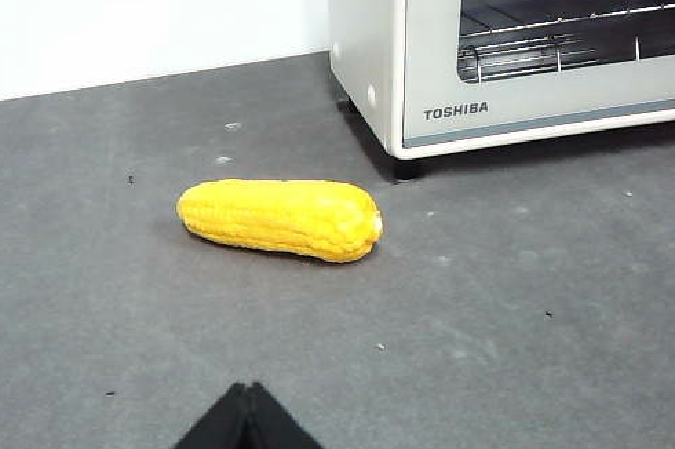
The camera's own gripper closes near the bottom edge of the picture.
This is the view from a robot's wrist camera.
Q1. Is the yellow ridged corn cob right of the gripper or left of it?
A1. right

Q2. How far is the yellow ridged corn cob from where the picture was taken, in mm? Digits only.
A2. 342

